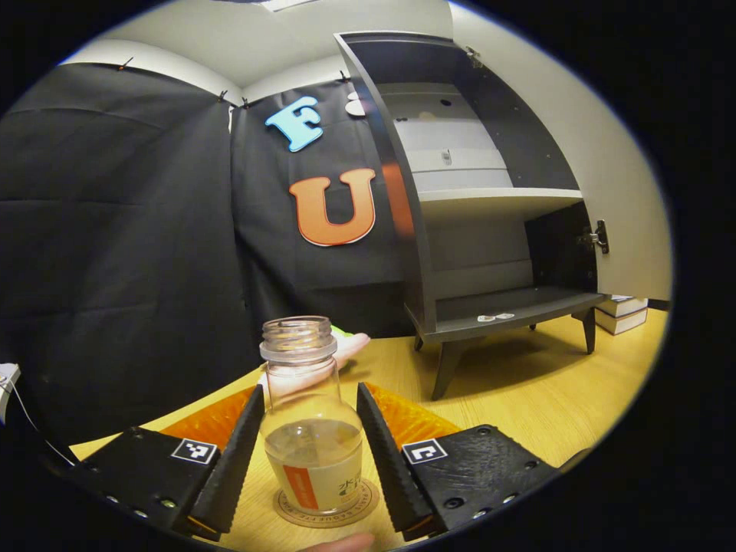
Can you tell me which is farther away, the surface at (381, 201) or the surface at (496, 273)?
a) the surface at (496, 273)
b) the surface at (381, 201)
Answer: b
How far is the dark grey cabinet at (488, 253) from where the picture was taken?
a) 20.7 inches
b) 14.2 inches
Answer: a
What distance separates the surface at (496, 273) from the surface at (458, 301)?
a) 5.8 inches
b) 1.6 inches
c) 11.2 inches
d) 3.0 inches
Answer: a
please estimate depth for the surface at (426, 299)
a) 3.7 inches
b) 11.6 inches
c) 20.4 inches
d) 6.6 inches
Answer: b
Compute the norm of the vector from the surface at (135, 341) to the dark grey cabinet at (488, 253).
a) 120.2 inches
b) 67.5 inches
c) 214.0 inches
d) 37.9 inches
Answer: d
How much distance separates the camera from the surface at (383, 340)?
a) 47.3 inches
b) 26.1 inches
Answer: b
